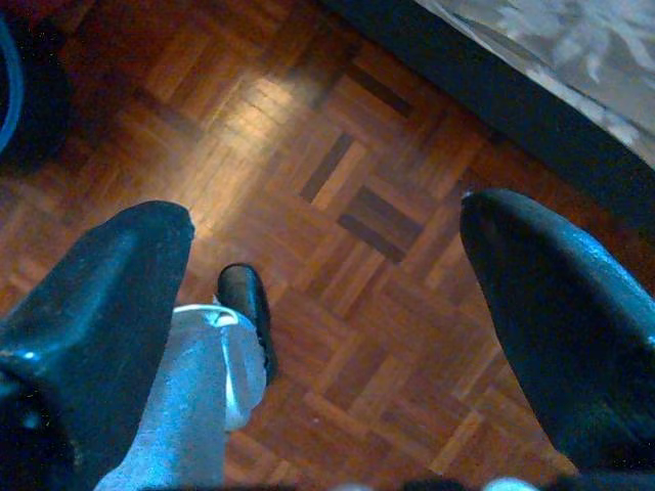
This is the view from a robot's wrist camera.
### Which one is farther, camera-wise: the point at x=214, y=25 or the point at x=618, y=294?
point at x=214, y=25

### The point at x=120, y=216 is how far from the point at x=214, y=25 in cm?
62.9

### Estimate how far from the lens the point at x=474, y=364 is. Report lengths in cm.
68.1

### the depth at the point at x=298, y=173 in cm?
64.1

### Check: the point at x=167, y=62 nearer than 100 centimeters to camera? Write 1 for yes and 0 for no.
1

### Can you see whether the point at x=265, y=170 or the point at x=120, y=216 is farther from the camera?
point at x=265, y=170

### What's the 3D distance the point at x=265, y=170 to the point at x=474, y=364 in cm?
46.4

